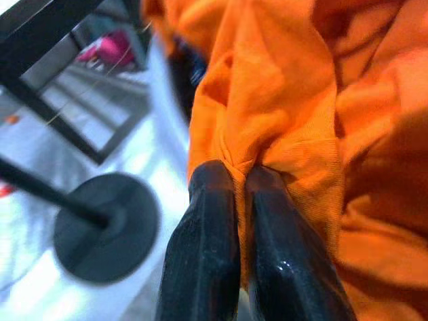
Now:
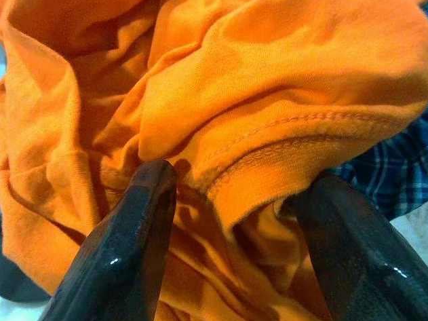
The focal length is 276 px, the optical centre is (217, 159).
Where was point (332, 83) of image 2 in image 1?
out of view
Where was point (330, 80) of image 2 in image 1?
out of view
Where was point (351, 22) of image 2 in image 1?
out of view
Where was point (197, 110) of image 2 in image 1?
out of view
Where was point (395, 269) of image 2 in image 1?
on the gripper
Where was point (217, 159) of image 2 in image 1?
out of view
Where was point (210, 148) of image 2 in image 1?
out of view
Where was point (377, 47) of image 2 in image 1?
out of view
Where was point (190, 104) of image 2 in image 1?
out of view
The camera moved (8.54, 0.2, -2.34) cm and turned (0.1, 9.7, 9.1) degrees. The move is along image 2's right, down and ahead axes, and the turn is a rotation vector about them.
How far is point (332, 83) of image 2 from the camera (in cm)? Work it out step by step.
Same point in image 1: out of view, so can't triangulate
Depth ~ 7.5 cm
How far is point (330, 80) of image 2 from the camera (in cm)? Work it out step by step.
Same point in image 1: out of view, so can't triangulate
Depth ~ 7.5 cm
